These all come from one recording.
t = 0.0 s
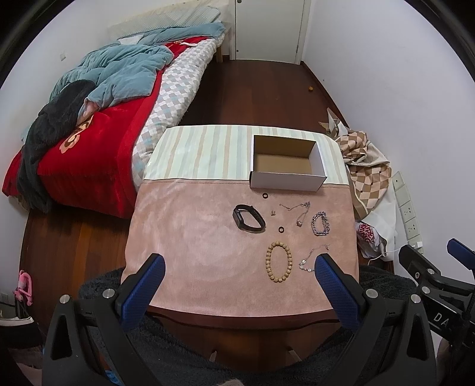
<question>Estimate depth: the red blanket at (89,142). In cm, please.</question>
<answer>47.1 cm.</answer>
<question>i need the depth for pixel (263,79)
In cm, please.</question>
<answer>159.2 cm.</answer>
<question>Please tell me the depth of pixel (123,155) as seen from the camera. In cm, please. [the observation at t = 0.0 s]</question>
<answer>45.5 cm.</answer>
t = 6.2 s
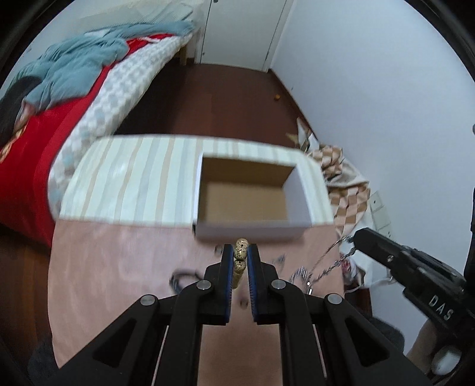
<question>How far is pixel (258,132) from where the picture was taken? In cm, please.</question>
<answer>119.4 cm.</answer>
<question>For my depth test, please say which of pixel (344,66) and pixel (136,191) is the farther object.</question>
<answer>Pixel (344,66).</answer>
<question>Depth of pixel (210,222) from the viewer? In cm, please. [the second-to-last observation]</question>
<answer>41.7 cm.</answer>
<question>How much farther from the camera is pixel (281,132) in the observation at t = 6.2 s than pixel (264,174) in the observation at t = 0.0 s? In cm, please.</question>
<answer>85.5 cm.</answer>
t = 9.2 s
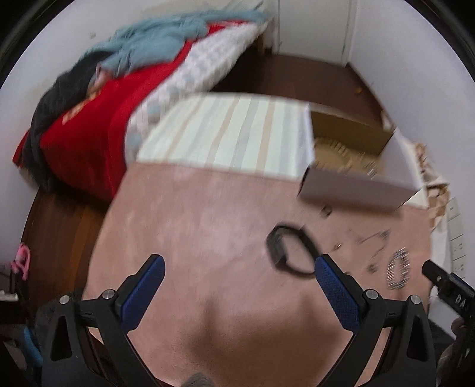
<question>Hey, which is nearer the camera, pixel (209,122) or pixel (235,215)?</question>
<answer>Pixel (235,215).</answer>
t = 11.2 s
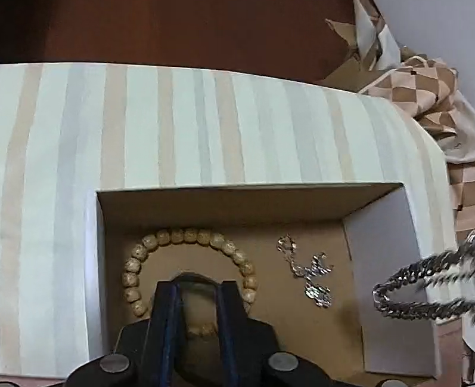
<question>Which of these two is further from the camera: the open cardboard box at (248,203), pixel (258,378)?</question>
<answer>The open cardboard box at (248,203).</answer>
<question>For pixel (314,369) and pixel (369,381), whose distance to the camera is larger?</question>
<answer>Pixel (369,381).</answer>
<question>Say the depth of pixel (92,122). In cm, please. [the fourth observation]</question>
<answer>23.6 cm.</answer>
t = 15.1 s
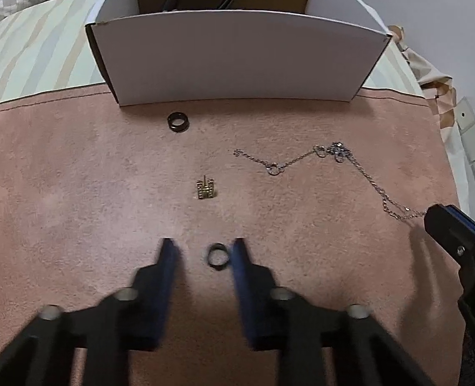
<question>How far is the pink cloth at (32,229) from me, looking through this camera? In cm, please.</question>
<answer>11.9 cm.</answer>
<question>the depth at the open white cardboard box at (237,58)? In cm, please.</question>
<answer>13.5 cm.</answer>
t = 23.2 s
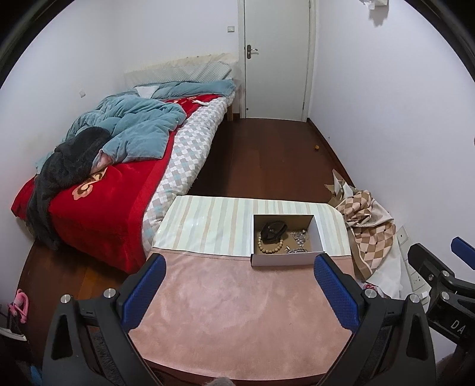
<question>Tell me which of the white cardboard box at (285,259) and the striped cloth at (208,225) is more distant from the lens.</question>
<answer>The striped cloth.</answer>
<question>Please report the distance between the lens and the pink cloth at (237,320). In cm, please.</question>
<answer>35.5 cm.</answer>
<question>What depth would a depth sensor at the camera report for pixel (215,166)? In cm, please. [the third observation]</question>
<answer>27.9 cm.</answer>
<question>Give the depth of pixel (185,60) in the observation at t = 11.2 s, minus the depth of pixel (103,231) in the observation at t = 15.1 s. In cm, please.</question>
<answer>71.9 cm.</answer>
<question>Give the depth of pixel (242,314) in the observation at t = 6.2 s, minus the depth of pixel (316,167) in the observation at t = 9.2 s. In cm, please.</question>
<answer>5.9 cm.</answer>
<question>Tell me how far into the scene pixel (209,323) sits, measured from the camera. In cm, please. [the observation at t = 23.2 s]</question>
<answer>34.9 cm.</answer>
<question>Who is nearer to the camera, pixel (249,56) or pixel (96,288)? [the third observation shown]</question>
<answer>Pixel (96,288).</answer>
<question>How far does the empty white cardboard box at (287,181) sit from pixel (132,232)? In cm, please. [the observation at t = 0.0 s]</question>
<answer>40.2 cm.</answer>
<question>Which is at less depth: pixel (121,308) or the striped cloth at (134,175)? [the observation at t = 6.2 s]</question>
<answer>Pixel (121,308).</answer>
